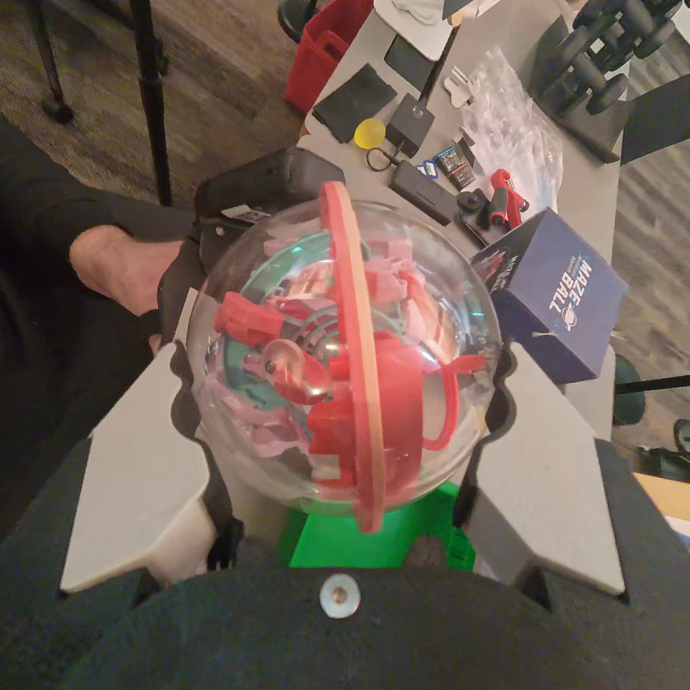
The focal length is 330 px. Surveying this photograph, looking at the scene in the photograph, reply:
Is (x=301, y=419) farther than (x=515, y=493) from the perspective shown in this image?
Yes

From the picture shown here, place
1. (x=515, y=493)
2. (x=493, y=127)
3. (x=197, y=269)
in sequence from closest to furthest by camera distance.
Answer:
(x=515, y=493)
(x=197, y=269)
(x=493, y=127)

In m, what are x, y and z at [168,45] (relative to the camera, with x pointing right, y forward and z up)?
(-0.640, 1.281, 1.079)

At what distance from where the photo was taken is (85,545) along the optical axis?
57 millimetres

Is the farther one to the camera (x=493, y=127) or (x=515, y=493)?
(x=493, y=127)

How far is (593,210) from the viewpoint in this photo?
2.797 feet

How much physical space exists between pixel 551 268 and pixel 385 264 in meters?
0.40

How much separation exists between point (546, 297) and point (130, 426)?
0.45 metres

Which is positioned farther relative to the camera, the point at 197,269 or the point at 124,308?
the point at 124,308

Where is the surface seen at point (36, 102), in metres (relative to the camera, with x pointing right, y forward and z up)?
(-0.928, 1.051, 0.722)

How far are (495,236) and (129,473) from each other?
2.397 feet

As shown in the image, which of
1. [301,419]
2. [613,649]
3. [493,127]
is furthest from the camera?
[493,127]

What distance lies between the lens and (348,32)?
1441mm

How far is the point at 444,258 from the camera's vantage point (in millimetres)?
130

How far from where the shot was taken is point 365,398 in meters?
0.09

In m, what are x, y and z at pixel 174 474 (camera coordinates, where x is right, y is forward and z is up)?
(-0.036, 0.070, -0.028)

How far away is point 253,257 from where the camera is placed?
130mm

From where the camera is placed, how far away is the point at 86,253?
0.25 m

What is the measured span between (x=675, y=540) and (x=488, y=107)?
2.651 ft

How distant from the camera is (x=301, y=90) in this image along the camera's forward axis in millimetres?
1362

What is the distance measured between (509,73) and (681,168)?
3.47m

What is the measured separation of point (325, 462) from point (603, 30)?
45.57 inches

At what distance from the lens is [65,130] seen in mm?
1064
